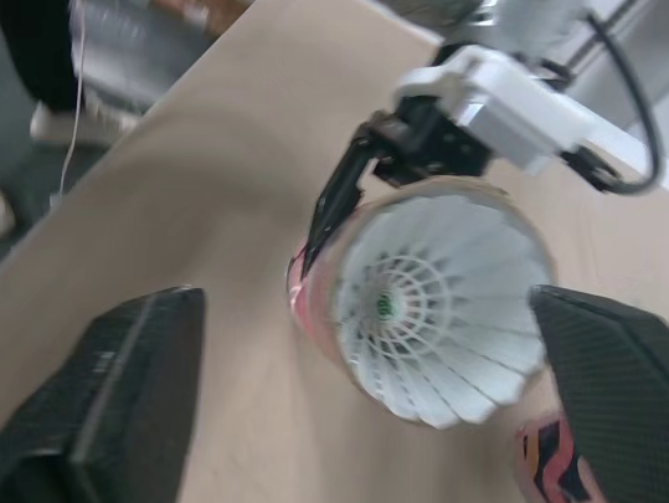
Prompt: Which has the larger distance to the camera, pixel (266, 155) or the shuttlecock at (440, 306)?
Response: That would be pixel (266, 155).

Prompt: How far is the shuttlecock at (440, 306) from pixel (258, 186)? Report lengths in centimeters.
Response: Close to 17.5 centimeters.

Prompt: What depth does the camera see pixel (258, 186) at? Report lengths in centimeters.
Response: It's 31.1 centimeters away.

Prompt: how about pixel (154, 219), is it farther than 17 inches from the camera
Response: No

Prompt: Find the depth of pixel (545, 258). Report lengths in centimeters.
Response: Its depth is about 15.2 centimeters.

